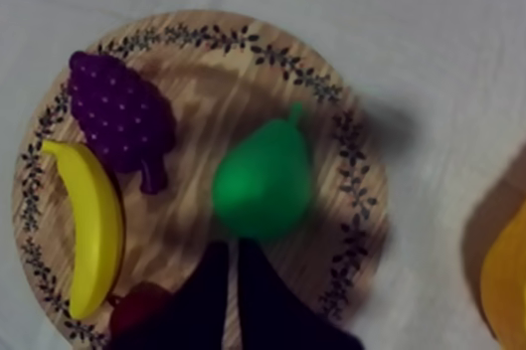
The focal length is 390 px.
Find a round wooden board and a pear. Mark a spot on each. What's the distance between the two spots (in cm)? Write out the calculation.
Round wooden board: at (231, 69), depth ≈ 28.7 cm
Pear: at (261, 191), depth ≈ 22.4 cm
Offset in the image plane ≈ 9.0 cm
Depth offset = 28.7 - 22.4 = 6.3 cm
Straight-line distance = √(offset in the image plane² + depth offset²) = √(9.0² + 6.3²) = 11.0 cm
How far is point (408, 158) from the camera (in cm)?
27.2
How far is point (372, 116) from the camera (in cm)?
27.8
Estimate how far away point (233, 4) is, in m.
0.302
